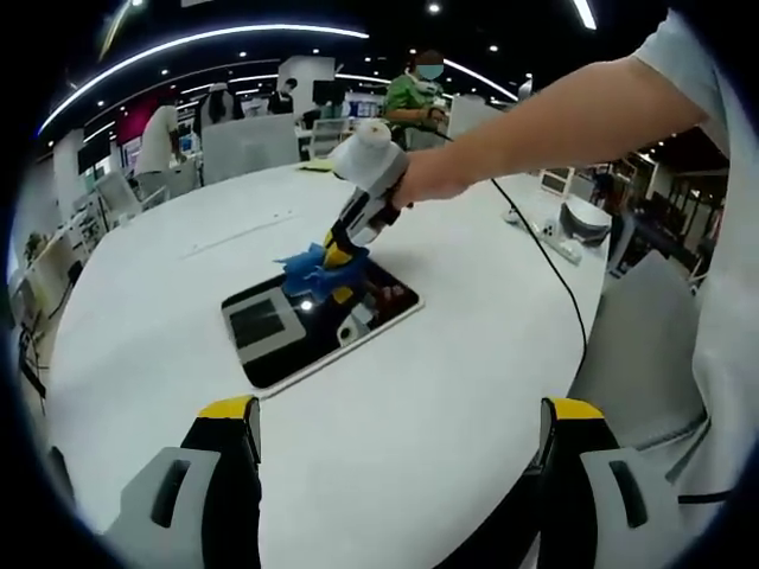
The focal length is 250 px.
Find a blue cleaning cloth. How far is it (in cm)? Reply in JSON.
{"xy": [306, 275], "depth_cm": 32.7}
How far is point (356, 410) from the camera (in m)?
0.21
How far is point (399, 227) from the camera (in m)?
0.50
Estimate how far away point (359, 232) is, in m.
0.30
